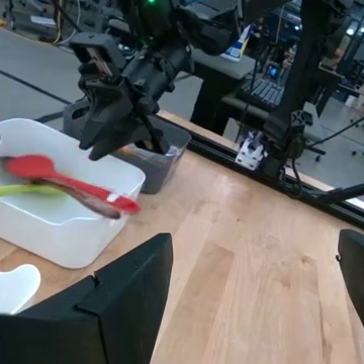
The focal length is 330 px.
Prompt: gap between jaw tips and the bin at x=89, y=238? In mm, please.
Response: It's 280 mm.

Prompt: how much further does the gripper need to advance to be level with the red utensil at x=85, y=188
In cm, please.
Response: Around 23.2 cm to go.

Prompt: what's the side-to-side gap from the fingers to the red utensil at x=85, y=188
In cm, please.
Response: Close to 15.9 cm left.

